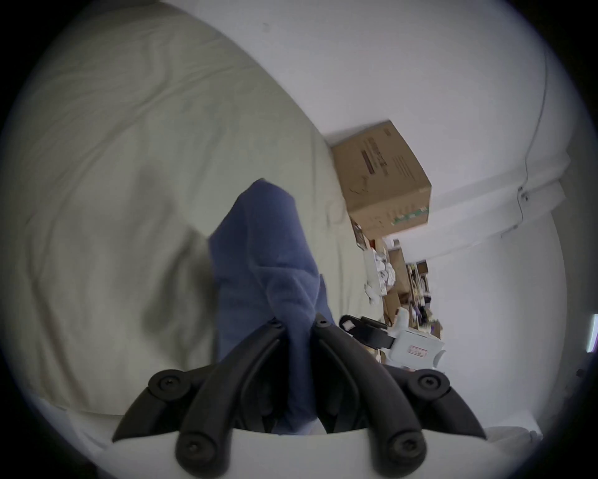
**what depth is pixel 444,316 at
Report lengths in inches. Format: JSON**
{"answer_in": 85.7}

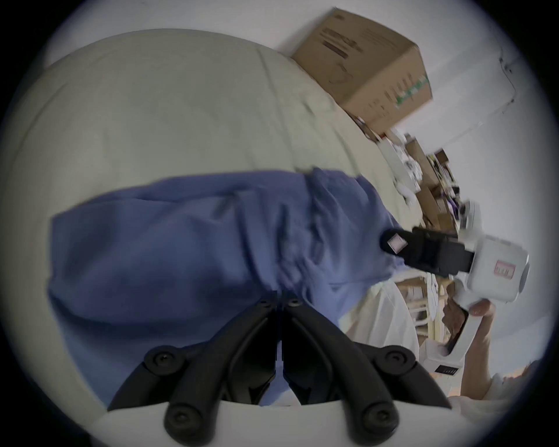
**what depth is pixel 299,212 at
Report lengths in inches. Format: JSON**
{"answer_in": 6.7}

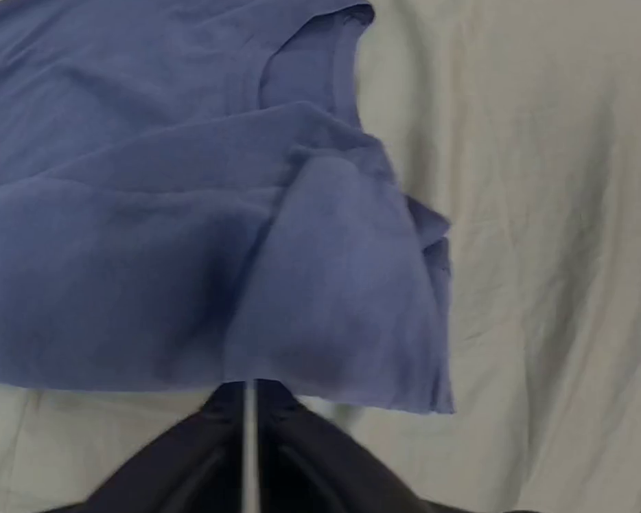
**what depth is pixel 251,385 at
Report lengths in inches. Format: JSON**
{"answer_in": 3.9}

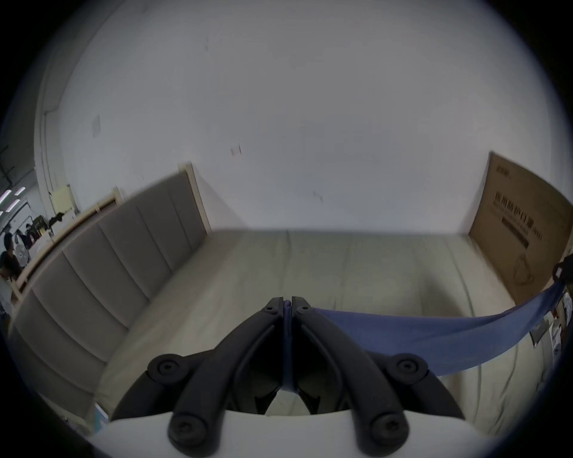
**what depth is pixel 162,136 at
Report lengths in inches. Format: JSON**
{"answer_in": 24.3}

